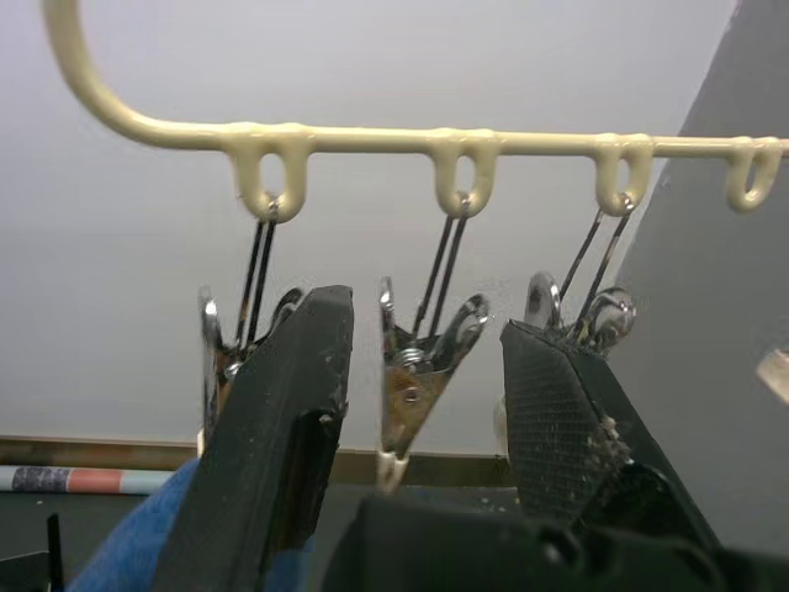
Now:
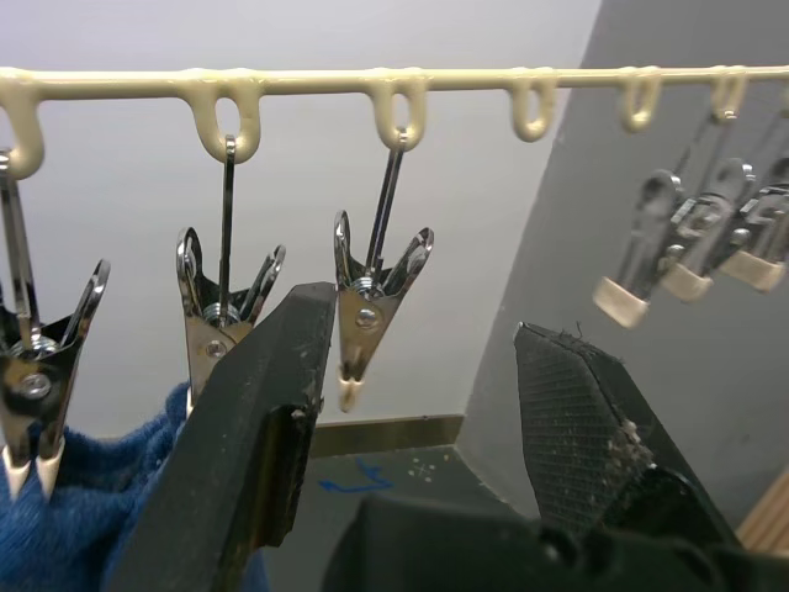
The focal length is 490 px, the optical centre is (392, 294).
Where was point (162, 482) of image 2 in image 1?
on the gripper
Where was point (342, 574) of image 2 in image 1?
on the gripper
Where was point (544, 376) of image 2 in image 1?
on the gripper
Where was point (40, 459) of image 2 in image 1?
hidden
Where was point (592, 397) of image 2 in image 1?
on the gripper
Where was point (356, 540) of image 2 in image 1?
on the gripper
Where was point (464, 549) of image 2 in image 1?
on the gripper
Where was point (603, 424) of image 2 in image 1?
on the gripper
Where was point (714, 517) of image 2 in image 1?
on the gripper
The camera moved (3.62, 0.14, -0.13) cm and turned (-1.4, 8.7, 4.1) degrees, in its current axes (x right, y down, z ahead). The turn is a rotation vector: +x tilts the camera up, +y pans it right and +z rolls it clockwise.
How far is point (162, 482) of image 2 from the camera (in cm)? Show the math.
Same point in image 1: it moves with the camera, so can't triangulate
Depth ≈ 6.0 cm
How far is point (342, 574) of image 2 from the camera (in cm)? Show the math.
Same point in image 1: it moves with the camera, so can't triangulate
Depth ≈ 5.6 cm
